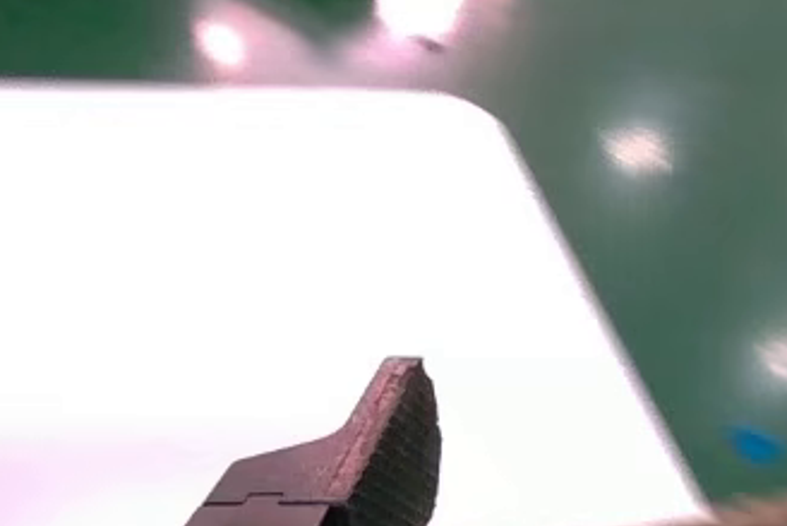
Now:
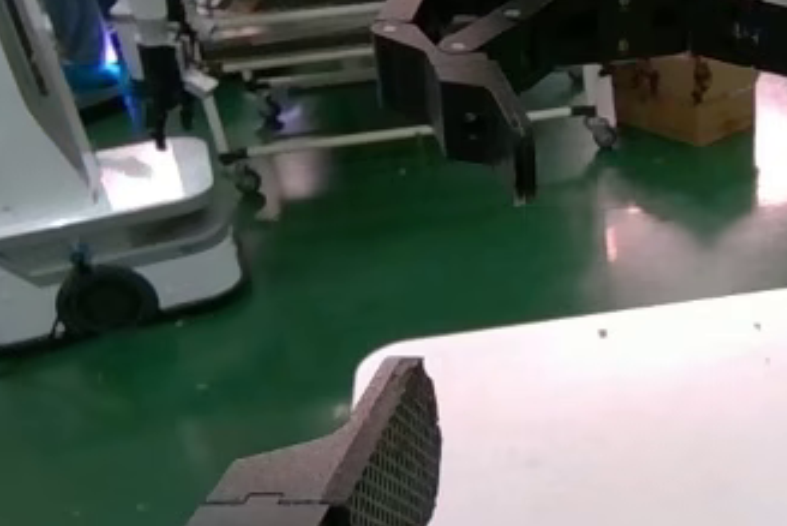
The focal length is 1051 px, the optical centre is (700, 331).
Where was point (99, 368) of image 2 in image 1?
out of view
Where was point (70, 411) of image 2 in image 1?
out of view
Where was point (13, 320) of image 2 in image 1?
out of view
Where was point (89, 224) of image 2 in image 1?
out of view
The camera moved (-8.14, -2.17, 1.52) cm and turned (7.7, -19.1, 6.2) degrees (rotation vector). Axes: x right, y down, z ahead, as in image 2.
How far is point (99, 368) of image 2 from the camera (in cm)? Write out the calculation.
Same point in image 1: out of view, so can't triangulate
Depth by eye ≈ 197.8 cm
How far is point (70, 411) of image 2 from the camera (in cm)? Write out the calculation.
Same point in image 1: out of view, so can't triangulate
Depth by eye ≈ 186.6 cm
